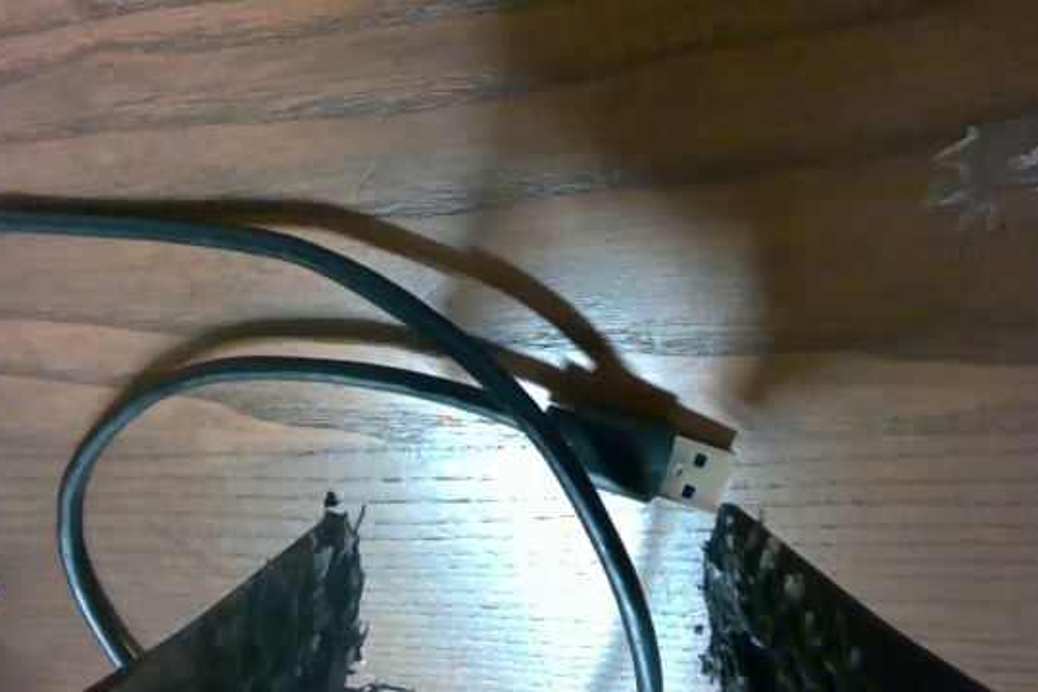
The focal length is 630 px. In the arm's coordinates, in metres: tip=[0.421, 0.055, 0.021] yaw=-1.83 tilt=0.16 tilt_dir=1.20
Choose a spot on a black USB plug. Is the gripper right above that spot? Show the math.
Black USB plug: pixel (646, 464)
Where the gripper would land: (547, 458)
Offset right in the image ≈ 0.018 m
Offset up in the image ≈ 0.005 m
Image right, in the arm's axes = (cos(yaw), sin(yaw)) = (cos(-1.83), sin(-1.83)) = (-0.256, -0.967)
Image up, in the arm's axes = (-sin(yaw), cos(yaw)) = (0.967, -0.256)
Move = offset right × image right + offset up × image up = 0.018 × (-0.256, -0.967) + 0.005 × (0.967, -0.256) = (0.000, -0.019) m
Goal = tip + move = (0.421, 0.055) + (0.000, -0.019) = (0.421, 0.036) m
Distance to move = √(0.000² + (-0.019)²) = 0.019 m
Lined up (within 0.02 m)? 0.019 < 0.02, so yes
